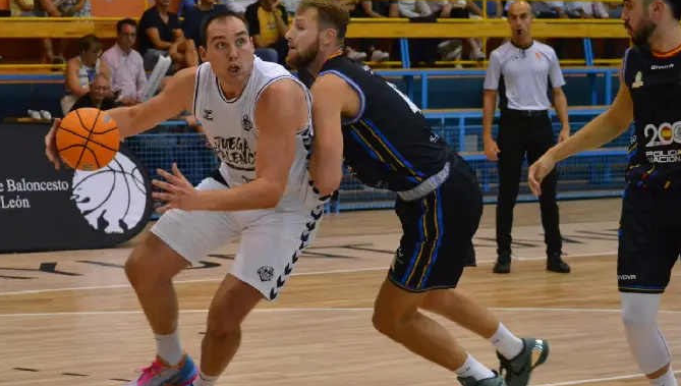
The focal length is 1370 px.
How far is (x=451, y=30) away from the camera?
18326 millimetres

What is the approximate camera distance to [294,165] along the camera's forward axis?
19.8 ft

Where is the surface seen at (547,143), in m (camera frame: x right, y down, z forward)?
(1.74, -0.42, 11.54)

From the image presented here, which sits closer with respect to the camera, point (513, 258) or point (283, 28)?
point (513, 258)

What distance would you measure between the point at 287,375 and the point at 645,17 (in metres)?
2.87

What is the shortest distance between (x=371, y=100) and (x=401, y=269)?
2.50 ft

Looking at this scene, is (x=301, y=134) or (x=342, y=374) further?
(x=342, y=374)

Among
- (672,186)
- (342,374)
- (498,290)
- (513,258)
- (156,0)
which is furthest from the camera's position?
(156,0)

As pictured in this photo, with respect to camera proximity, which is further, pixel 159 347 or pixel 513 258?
pixel 513 258

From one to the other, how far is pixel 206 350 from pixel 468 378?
1.20m

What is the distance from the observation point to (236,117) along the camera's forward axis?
589cm

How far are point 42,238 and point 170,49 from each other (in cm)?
342

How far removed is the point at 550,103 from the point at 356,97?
20.4ft

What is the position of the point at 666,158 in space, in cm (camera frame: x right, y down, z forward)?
(133, -14, 561)

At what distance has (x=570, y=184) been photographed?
18.4 m

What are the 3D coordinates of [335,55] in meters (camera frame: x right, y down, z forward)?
(-0.02, -0.60, 6.02)

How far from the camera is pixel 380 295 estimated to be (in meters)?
6.10

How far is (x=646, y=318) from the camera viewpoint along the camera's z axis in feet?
17.9

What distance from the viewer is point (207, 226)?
20.0 ft

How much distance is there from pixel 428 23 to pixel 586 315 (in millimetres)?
9277

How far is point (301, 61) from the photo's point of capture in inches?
237

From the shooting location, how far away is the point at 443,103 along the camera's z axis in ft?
59.9

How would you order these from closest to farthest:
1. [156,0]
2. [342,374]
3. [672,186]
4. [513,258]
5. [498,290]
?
[672,186]
[342,374]
[498,290]
[513,258]
[156,0]
